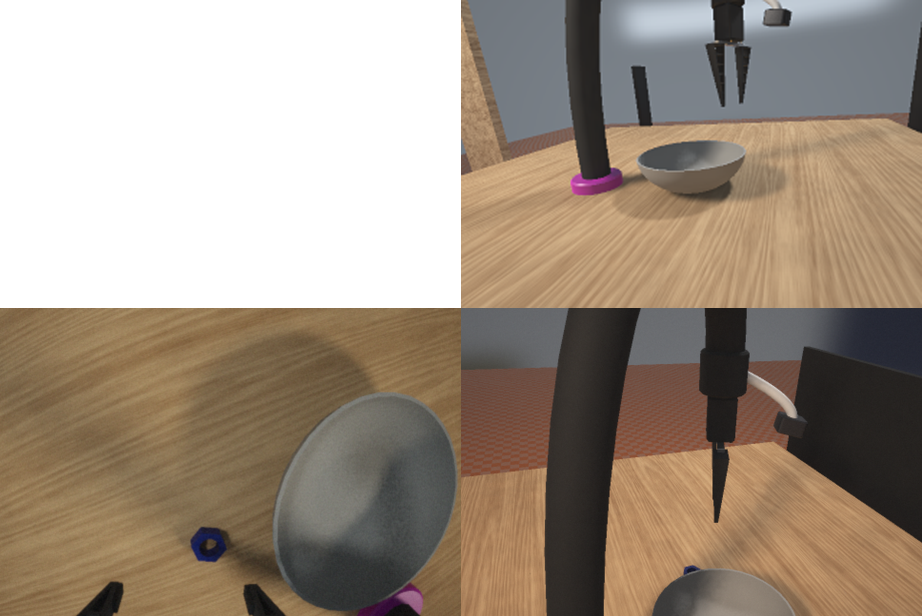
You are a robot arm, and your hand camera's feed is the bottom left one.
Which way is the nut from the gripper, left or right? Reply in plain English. For the nut, it's right.
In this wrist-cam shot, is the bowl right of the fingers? yes
